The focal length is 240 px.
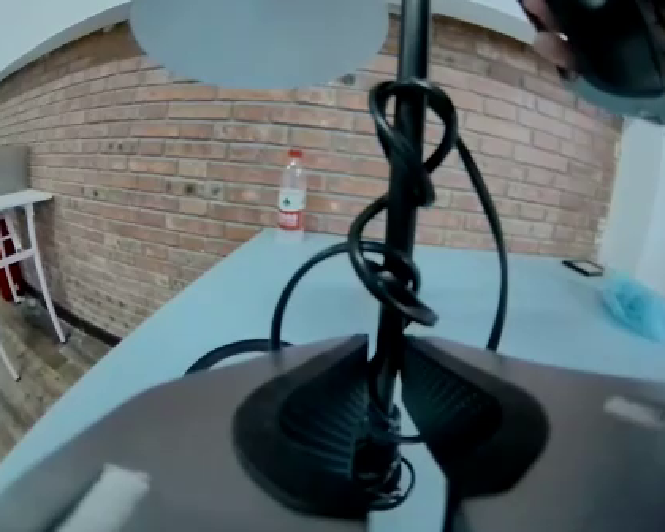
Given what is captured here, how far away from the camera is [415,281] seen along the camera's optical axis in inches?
3.89

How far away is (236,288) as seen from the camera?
0.390 meters

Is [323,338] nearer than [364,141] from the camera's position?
Yes

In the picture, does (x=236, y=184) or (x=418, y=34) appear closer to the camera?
(x=418, y=34)

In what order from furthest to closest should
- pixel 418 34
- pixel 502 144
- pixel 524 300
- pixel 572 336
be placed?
pixel 502 144 > pixel 524 300 > pixel 572 336 > pixel 418 34

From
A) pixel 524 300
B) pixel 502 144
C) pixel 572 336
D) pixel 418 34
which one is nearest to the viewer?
pixel 418 34

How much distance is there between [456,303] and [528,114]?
0.623 metres

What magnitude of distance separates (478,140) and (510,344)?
0.551 metres

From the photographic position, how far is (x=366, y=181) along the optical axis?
24.27 inches

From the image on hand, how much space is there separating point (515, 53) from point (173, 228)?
1222mm

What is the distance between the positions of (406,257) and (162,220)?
90.2 cm

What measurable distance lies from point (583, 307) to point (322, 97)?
0.805m

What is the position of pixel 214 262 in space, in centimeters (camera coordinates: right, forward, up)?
(-39.0, 77.7, 0.5)

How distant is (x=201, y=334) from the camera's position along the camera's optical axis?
0.286m

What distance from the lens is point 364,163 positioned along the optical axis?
598 millimetres

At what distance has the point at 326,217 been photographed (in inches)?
26.41

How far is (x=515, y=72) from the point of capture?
420mm

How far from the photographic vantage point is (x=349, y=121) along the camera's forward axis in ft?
1.828

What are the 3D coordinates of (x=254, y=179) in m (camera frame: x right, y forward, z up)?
(-0.230, 0.652, 0.239)

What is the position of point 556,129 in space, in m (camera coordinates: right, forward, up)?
(0.691, 0.463, 0.407)

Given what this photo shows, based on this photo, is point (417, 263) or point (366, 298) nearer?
point (366, 298)

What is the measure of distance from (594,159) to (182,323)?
118.1cm

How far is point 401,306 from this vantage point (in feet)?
0.322
